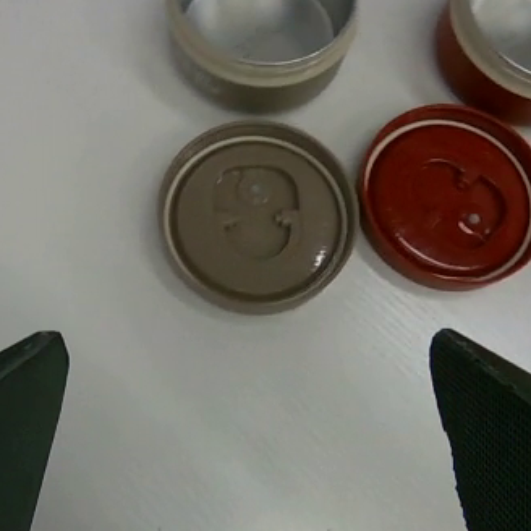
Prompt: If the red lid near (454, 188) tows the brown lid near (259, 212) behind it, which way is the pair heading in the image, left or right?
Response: right

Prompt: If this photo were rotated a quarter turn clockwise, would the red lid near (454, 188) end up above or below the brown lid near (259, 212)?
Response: below

